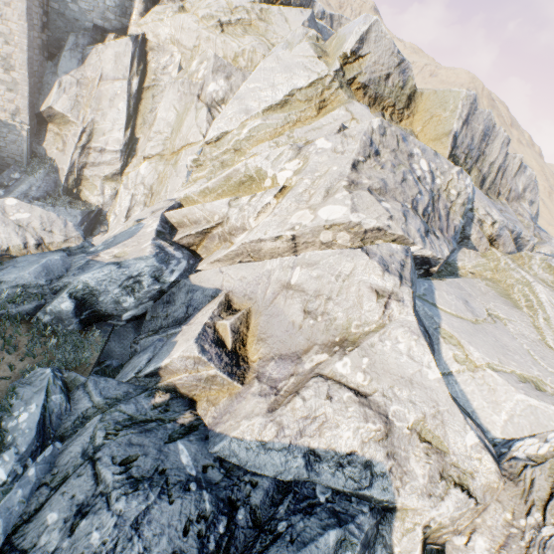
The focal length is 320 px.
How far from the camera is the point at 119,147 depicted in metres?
23.7

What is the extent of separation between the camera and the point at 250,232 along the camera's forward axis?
9.11 meters

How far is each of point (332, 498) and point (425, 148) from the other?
12.3 metres

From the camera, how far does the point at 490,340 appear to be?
788cm

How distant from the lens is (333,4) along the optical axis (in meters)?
72.7

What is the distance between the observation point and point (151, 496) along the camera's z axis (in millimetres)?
4259

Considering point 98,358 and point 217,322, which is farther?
point 98,358

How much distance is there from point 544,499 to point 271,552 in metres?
3.37

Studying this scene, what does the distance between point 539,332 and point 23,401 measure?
1258cm

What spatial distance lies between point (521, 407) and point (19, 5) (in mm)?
34149

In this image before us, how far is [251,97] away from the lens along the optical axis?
17.0 meters

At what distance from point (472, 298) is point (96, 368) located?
36.3 feet

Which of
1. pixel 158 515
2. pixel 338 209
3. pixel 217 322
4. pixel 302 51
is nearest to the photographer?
pixel 158 515

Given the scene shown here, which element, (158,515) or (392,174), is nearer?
(158,515)

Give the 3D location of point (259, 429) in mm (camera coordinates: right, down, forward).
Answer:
(-276, 2436, 5152)

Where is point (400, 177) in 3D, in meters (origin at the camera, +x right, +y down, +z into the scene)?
(4.06, -3.27, 10.24)

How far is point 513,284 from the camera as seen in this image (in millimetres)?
11402

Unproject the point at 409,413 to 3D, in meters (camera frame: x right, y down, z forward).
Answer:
(2.08, 2.13, 4.95)

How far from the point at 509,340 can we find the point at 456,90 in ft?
47.8

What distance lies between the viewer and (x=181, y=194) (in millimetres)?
17047

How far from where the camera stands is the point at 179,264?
975 cm

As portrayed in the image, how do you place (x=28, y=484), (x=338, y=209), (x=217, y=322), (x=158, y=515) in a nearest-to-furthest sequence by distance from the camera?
(x=158, y=515), (x=28, y=484), (x=217, y=322), (x=338, y=209)

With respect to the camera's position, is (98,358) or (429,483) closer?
(429,483)
